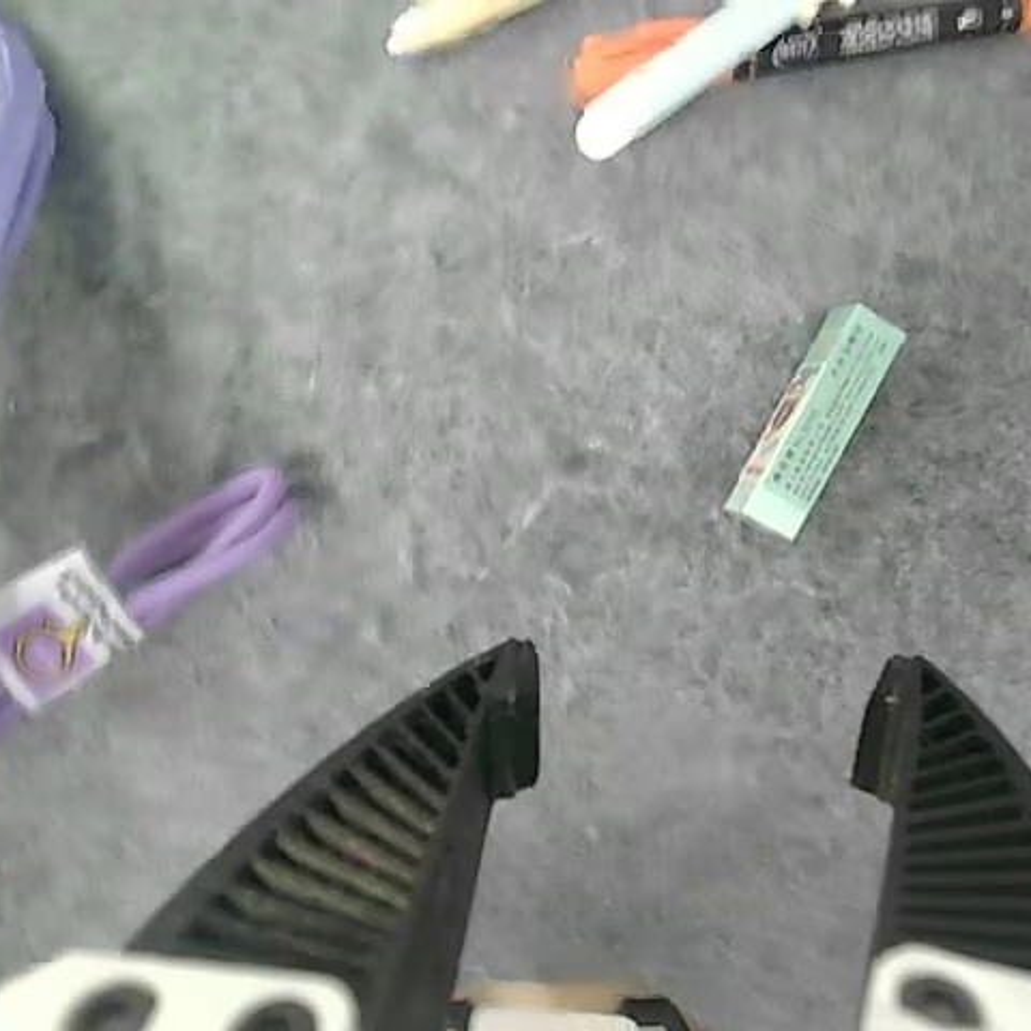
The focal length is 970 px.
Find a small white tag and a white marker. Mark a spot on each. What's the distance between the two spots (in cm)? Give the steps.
Small white tag: at (48, 626), depth ≈ 22.8 cm
White marker: at (699, 65), depth ≈ 23.4 cm
Gap in the image plane ≈ 20.3 cm
Depth gap = 23.4 - 22.8 = 0.6 cm
Straight-line distance = √(gap in the image plane² + depth gap²) = √(20.3² + 0.6²) = 20.3 cm
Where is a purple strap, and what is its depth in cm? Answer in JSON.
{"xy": [151, 563], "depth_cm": 25.4}
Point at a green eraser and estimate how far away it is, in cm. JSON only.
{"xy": [817, 417], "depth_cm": 24.1}
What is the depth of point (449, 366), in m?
0.26
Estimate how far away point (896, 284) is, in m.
0.26
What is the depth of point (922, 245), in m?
0.26
